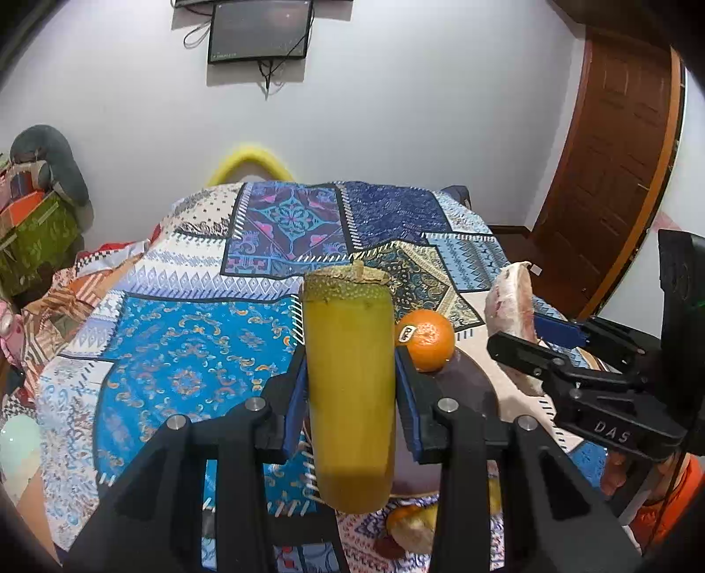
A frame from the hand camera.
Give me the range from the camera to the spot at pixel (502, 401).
Approximately 25.7 centimetres
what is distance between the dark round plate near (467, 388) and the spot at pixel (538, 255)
Approximately 203.2 centimetres
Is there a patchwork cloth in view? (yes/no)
Yes
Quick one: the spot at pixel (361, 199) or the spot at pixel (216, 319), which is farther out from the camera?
The spot at pixel (361, 199)
